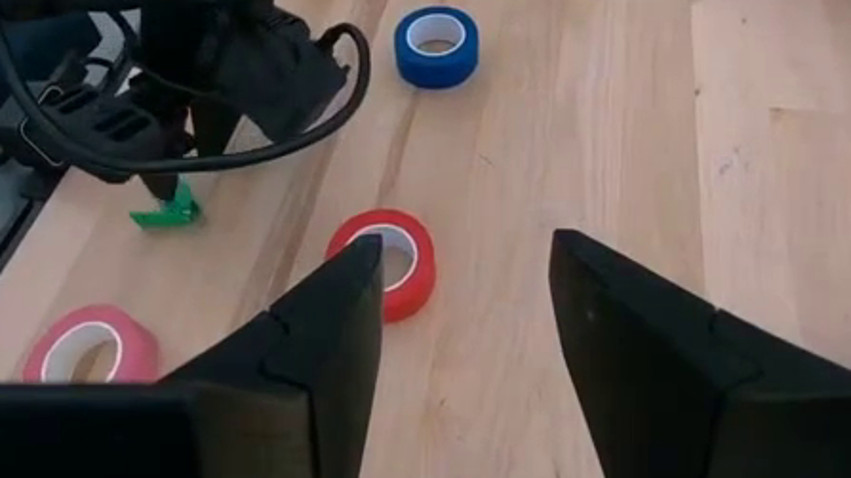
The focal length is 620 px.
Query: What width must the gripper clear to close on the blue tape roll? In millimeters, please. Number only.
Result: 59
